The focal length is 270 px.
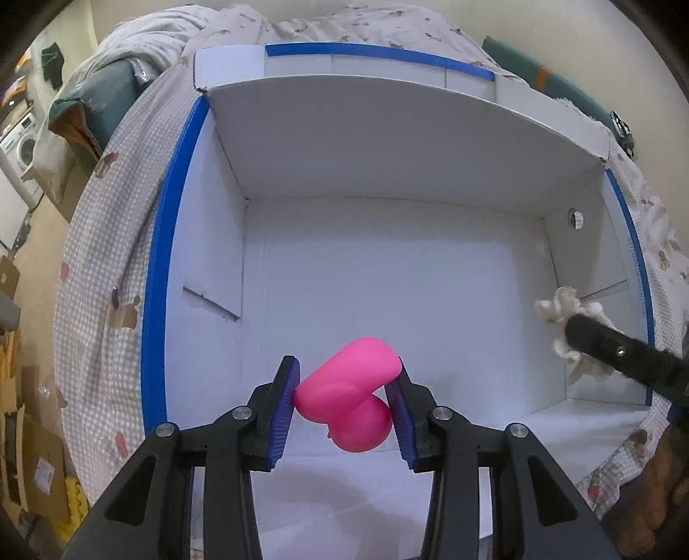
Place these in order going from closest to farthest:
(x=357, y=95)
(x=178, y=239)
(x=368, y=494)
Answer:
(x=178, y=239), (x=357, y=95), (x=368, y=494)

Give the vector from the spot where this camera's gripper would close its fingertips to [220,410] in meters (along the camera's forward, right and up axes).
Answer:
(0.007, -0.073, -0.036)

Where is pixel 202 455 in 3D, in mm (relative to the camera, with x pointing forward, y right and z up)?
(61, -42, -49)

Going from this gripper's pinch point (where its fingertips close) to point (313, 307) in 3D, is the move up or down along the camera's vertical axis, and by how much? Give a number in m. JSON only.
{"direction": "up", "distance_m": 0.024}

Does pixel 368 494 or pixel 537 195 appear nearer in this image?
pixel 368 494

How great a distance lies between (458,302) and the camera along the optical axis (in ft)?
0.695

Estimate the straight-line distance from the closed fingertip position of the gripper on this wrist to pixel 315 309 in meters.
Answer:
0.078

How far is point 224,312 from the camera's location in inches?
6.43

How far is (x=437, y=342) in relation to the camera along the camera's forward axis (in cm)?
20.2

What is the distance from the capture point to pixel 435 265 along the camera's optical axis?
0.717ft

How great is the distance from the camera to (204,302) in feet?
0.430

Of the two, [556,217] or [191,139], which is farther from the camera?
[556,217]

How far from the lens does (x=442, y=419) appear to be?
74mm

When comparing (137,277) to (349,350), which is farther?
(137,277)

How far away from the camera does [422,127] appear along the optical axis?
145mm

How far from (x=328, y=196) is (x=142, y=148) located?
10.87 inches

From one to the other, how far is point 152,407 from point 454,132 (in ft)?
0.734

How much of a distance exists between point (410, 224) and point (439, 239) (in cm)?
3.0

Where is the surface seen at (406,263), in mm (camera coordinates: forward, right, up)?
(217, 54, 25)

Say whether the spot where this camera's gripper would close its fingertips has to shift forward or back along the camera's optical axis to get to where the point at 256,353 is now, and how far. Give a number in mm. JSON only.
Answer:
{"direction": "forward", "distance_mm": 61}

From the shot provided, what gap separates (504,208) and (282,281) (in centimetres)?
23.7

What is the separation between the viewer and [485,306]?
21.3cm

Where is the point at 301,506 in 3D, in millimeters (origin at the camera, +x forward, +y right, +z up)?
(148, -30, -158)

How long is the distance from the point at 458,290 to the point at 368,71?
304 millimetres

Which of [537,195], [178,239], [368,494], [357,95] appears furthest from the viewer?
[537,195]

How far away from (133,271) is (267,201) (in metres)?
0.164

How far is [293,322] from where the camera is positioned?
0.200 metres
